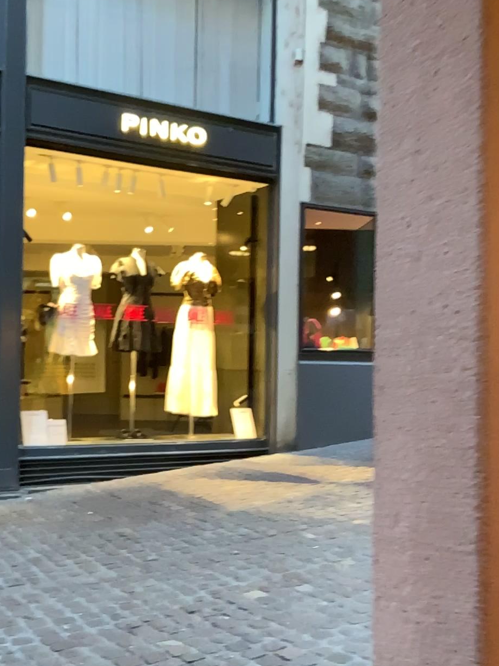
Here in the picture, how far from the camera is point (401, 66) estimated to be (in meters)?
1.92

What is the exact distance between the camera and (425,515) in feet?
6.02

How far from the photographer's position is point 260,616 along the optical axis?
359 centimetres

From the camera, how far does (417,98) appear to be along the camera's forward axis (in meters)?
1.90

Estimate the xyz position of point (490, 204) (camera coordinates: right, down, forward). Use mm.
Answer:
(492, -263, 1811)

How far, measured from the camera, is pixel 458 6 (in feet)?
5.99

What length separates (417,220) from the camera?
1.88 meters

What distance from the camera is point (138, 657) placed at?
125 inches

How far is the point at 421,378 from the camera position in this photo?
1.85 metres

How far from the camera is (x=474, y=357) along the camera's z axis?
1.77 metres

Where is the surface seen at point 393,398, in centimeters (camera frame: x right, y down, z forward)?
(31, 14, 191)
